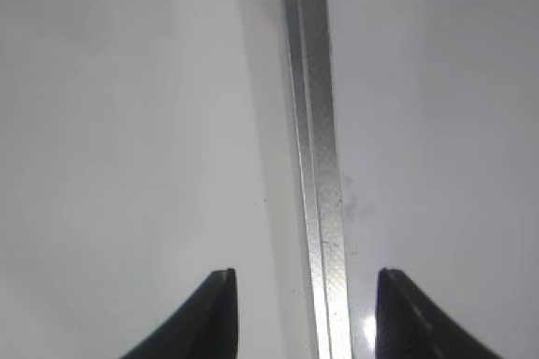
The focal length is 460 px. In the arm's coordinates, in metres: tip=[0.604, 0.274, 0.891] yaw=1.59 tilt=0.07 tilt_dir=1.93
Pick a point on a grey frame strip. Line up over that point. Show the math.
Grey frame strip: at (306, 5)
Spot straight below the gripper: (294, 201)
Offset right in the picture ≈ 0.004 m
Offset up in the picture ≈ 0.077 m
Picture right, in the arm's axes = (cos(yaw), sin(yaw)) = (cos(1.59), sin(1.59)) = (-0.019, 1.000)
Picture up, in the arm's axes = (-sin(yaw), cos(yaw)) = (-1.000, -0.019)
Move = offset right · picture right + offset up · picture up = 0.004 · (-0.019, 1.000) + 0.077 · (-1.000, -0.019) = (-0.077, 0.003) m
Goal = tip + move = (0.604, 0.274) + (-0.077, 0.003) = (0.527, 0.277) m
Length of the move = √((-0.077)² + 0.003²) = 0.077 m
Lined up already (within 0.02 m)? 0.077 ≥ 0.02, so no
